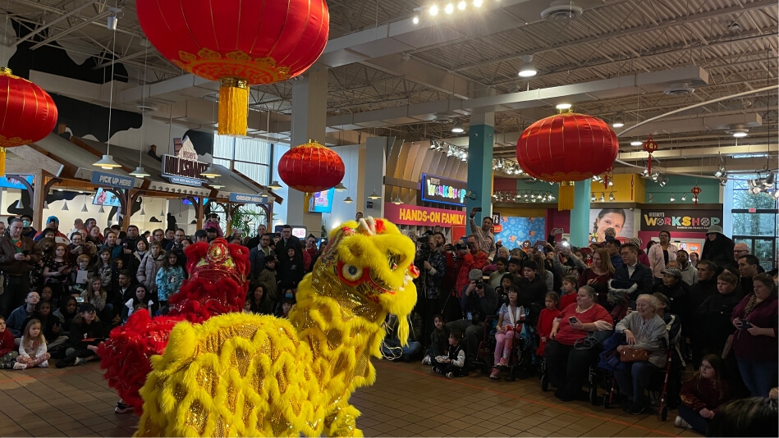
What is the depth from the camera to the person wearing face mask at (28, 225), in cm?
779.9
